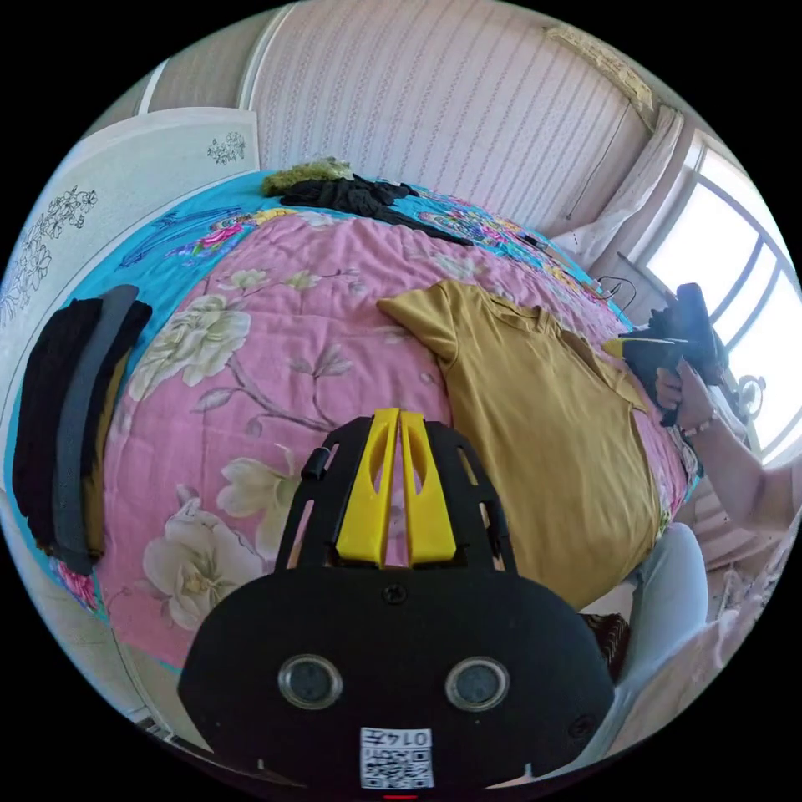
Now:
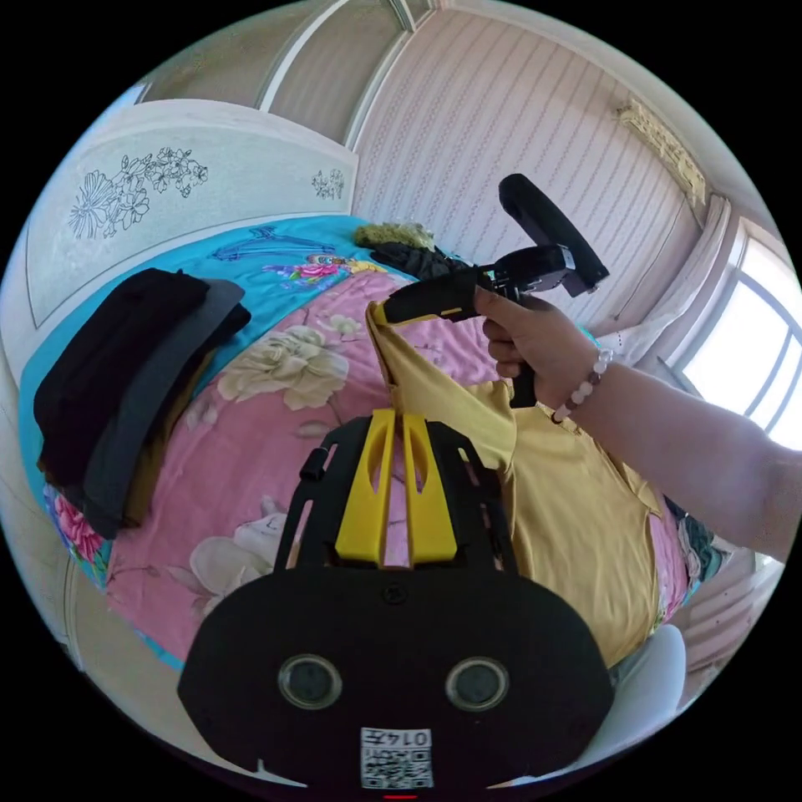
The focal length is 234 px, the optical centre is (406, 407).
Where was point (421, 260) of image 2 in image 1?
[335, 190]
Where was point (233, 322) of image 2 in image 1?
[135, 323]
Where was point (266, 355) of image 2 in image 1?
[168, 341]
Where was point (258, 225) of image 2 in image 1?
[159, 217]
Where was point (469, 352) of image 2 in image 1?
[393, 268]
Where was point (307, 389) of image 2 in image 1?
[206, 359]
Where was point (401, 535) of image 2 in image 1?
hidden
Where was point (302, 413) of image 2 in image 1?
[201, 386]
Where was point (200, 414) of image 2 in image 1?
[119, 426]
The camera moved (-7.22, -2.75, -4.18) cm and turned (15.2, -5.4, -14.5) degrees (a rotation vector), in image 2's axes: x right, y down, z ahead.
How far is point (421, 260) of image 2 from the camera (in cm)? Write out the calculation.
In image 1: (335, 190)
Lens distortion: too large to triangulate
Depth ≈ 87.9 cm
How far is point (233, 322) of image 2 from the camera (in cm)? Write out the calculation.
In image 1: (135, 323)
Lens distortion: too large to triangulate
Depth ≈ 30.8 cm
